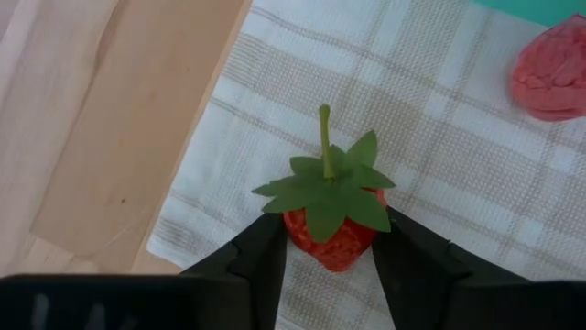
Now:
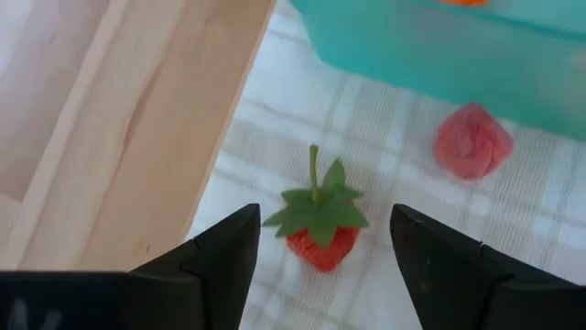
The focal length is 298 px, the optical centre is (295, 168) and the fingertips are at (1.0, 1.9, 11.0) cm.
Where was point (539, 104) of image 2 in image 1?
out of view
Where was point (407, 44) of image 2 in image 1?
out of view
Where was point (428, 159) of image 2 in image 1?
[497, 96]
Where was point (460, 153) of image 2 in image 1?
[551, 83]
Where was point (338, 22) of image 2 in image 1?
out of view
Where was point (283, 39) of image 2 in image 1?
out of view
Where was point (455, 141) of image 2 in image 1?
[545, 68]
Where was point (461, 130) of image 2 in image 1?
[560, 51]
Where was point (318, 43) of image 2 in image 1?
out of view
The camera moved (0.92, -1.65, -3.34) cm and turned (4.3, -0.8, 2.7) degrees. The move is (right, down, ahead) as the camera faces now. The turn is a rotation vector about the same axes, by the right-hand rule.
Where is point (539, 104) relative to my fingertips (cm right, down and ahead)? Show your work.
Same point in image 1: out of view, so can't triangulate
Depth by eye ≈ 11.1 cm
Right of the camera = (x − centre x) × depth / focal length = (539 − 295) × 11.1 / 298 = 9.1 cm
Down from the camera = (y − centre y) × depth / focal length = (104 − 168) × 11.1 / 298 = -2.4 cm
From the fingertips = (right, down, depth) − fingertips = (9.1, -2.4, 11.1) − (1.0, 1.9, 11.0) = (8.1, -4.3, 0.1) cm
Between the fingers? no
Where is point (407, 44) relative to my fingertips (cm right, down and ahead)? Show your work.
Same point in image 1: out of view, so can't triangulate
Depth by eye ≈ 10.2 cm
Right of the camera = (x − centre x) × depth / focal length = (407 − 295) × 10.2 / 298 = 3.8 cm
Down from the camera = (y − centre y) × depth / focal length = (44 − 168) × 10.2 / 298 = -4.2 cm
From the fingertips = (right, down, depth) − fingertips = (3.8, -4.2, 10.2) − (1.0, 1.9, 11.0) = (2.8, -6.1, -0.8) cm
Between the fingers? no
